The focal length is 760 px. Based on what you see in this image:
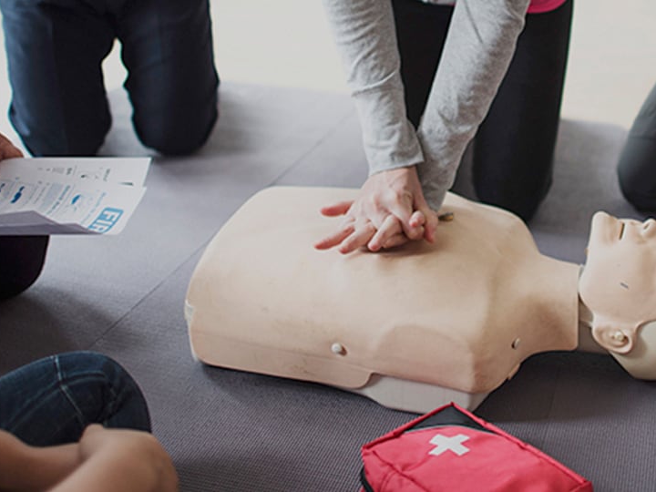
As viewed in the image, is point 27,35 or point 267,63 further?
point 267,63

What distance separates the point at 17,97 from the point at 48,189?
698mm

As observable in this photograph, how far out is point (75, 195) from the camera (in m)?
1.23

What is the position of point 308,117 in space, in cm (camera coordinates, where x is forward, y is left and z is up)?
(215, 5, 36)

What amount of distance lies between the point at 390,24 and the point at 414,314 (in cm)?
50

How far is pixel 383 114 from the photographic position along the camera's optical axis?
3.97 ft

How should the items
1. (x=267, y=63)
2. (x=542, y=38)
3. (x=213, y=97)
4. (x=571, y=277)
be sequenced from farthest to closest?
1. (x=267, y=63)
2. (x=213, y=97)
3. (x=542, y=38)
4. (x=571, y=277)

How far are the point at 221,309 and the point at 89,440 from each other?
463 millimetres

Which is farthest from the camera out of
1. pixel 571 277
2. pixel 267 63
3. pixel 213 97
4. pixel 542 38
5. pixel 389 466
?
pixel 267 63

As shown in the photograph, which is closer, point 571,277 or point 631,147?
point 571,277

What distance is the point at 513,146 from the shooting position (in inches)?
62.8

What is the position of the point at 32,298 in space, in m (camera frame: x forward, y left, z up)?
(1.42, 0.54, -0.10)

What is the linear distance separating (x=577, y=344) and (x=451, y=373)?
0.24m

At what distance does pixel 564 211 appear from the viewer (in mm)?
1684

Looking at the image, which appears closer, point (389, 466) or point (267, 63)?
point (389, 466)

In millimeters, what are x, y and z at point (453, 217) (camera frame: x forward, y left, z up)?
(1235, -206, 47)

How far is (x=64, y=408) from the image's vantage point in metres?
0.86

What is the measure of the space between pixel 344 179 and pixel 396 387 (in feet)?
2.61

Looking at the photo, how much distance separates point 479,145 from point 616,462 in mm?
812

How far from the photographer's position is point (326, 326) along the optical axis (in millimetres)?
1090

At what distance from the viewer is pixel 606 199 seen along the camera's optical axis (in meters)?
1.73

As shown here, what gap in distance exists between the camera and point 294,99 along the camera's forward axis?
2256 millimetres

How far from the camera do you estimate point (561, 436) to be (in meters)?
1.09
